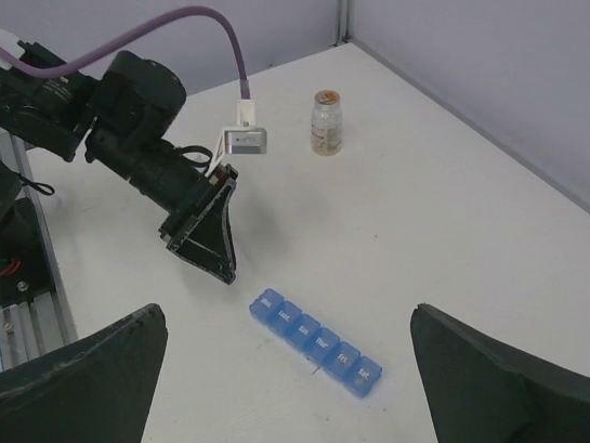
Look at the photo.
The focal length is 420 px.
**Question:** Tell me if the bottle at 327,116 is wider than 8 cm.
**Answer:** No.

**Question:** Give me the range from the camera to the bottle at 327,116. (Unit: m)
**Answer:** Approx. 0.65 m.

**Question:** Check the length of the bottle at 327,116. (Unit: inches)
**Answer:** Approx. 4 in.

